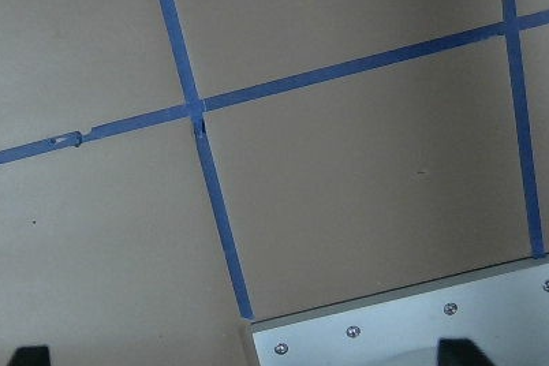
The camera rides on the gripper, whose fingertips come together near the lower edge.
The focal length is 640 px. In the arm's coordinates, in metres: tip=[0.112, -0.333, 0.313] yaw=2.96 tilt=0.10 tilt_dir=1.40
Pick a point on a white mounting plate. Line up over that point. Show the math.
White mounting plate: pixel (507, 312)
Where the gripper would land: (208, 113)
Gap right in the image ≈ 0.240 m
Gap up in the image ≈ -0.170 m
Image right, in the arm's axes = (cos(yaw), sin(yaw)) = (cos(2.96), sin(2.96)) = (-0.984, 0.181)
Image up, in the arm's axes = (-sin(yaw), cos(yaw)) = (-0.181, -0.984)
Move = gap right * image right + gap up * image up = 0.240 * (-0.984, 0.181) + (-0.170) * (-0.181, -0.984) = (-0.205, 0.211) m
Goal = tip + move = (0.112, -0.333) + (-0.205, 0.211) = (-0.093, -0.122) m
Distance to move = sqrt((-0.205)^2 + 0.211^2) = 0.294 m
Lined up already (within 0.02 m)? 0.294 >= 0.02, so no
